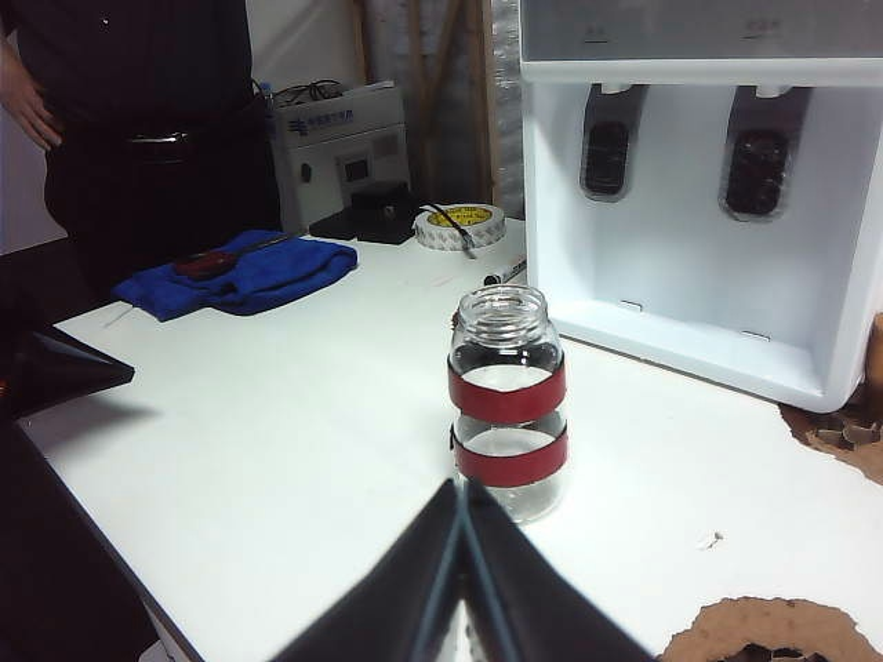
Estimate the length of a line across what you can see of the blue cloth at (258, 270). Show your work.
Physical span ≈ 22.0 cm
Edge pixels: (142, 309), (337, 244)
Span in pixels = √((337 − 142)² + (309 − 244)²) = 206 px
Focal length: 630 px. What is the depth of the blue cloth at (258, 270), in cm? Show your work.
Depth = focal length × physical span ÷ span in pixels = 630 × 22.0 ÷ 206 = 67.3 cm
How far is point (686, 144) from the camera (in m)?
0.43
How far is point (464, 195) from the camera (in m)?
2.54
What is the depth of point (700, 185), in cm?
44.6
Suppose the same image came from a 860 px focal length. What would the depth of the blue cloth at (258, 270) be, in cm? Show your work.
Depth = focal length × physical span ÷ span in pixels = 860 × 22.0 ÷ 206 = 91.8 cm
